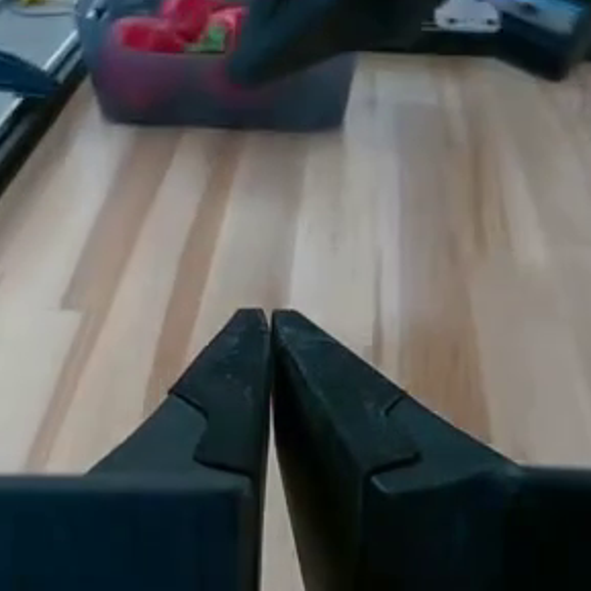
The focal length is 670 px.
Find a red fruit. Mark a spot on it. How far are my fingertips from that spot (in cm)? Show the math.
Where the fingertips would meet: at (274, 344), depth: about 11.0 cm
Red fruit: at (138, 31), depth: about 44.9 cm
Forward = object depth - fingertip depth = 44.9 - 11.0 = 33.9 cm
Right of the fingertips: about -6.1 cm
Down from the fingertips: about -15.2 cm
Total distance = sqrt(forward^2 + right^2 + down^2) = sqrt(33.9^2 + (-6.1)^2 + (-15.2)^2) = 37.6 cm
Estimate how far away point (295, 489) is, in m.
0.086
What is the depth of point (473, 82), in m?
0.510
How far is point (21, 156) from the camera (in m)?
0.440
